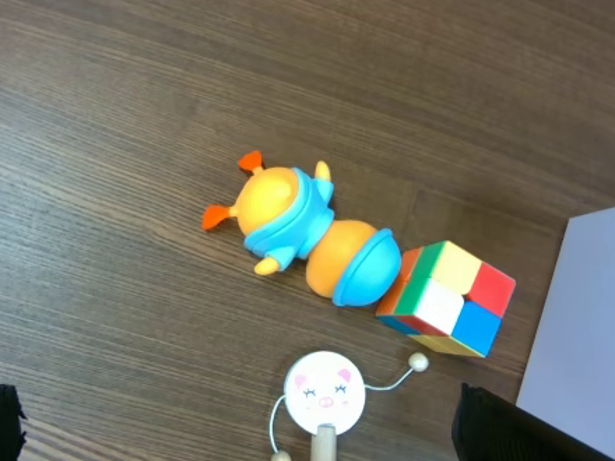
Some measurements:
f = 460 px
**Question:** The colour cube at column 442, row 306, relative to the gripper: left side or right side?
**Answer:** Right

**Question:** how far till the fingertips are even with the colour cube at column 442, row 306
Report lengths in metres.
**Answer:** 0.142m

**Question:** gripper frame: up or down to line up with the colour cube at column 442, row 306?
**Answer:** Down

